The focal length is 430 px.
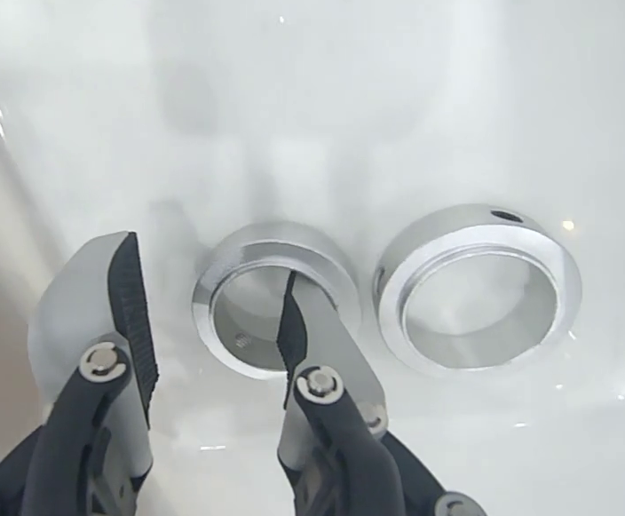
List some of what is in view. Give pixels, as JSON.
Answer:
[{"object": "silver metal ring", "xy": [278, 244]}]

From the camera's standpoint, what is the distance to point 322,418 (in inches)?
3.23

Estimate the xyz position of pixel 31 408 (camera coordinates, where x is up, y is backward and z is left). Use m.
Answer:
(-0.051, -0.122, 0.092)

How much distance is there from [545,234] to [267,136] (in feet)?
0.236

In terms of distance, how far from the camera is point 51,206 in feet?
0.389

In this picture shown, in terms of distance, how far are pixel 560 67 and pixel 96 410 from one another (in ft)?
0.407

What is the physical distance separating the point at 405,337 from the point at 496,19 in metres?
0.079

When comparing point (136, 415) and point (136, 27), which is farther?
point (136, 27)

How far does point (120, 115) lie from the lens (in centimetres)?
10.9

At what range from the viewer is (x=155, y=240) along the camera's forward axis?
12.4 cm

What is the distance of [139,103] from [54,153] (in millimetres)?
31

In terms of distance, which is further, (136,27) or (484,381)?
(484,381)

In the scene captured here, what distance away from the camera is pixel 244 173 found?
117 mm

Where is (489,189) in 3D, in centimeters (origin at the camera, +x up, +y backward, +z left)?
(1.7, -12.1, -4.4)

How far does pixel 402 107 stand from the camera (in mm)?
111

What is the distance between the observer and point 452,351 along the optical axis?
13.4 centimetres

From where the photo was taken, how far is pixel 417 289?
5.06 inches

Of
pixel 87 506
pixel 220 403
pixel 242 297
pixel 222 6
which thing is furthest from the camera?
pixel 220 403
